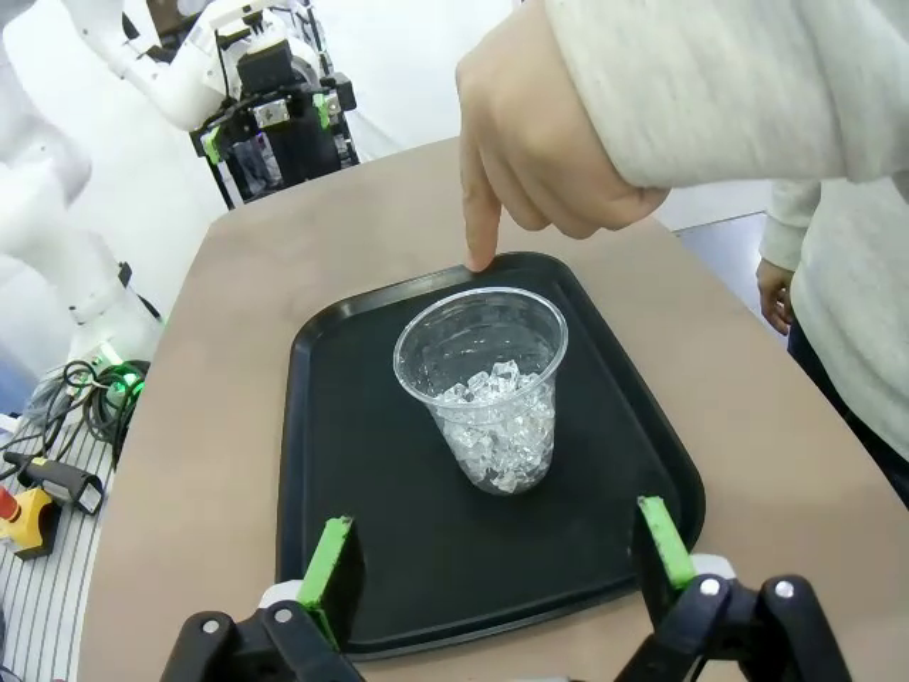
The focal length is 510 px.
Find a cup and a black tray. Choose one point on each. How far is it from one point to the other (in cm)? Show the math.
Cup: at (477, 355), depth ≈ 30.0 cm
Black tray: at (465, 561), depth ≈ 28.3 cm
Offset in the image plane ≈ 12.2 cm
Depth offset = 30.0 - 28.3 = 1.7 cm
Distance = √(offset in the image plane² + depth offset²) = √(12.2² + 1.7²) = 12.3 cm
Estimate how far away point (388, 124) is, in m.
2.196
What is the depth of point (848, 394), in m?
0.372
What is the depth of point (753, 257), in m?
1.784
